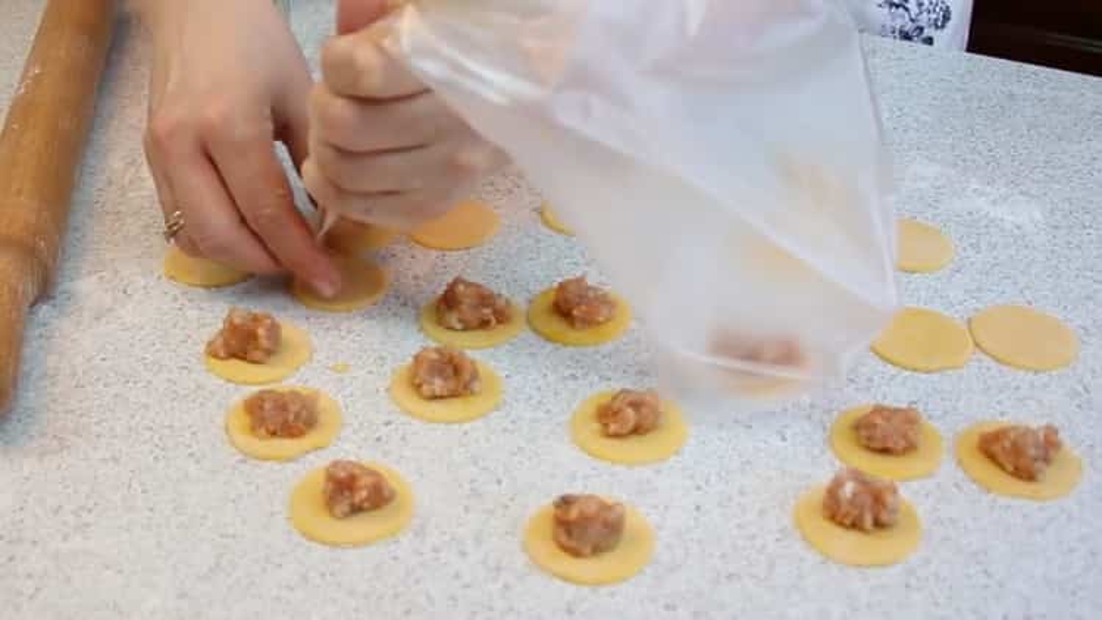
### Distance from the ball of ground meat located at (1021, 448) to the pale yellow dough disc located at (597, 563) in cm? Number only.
17.7

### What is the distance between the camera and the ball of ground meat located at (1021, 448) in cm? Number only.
77.2

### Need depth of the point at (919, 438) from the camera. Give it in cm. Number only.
78.9

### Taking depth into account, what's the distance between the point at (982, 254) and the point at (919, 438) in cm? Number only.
14.3

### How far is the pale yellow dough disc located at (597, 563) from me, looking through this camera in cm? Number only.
73.2

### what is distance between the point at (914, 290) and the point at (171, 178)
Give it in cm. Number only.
32.9

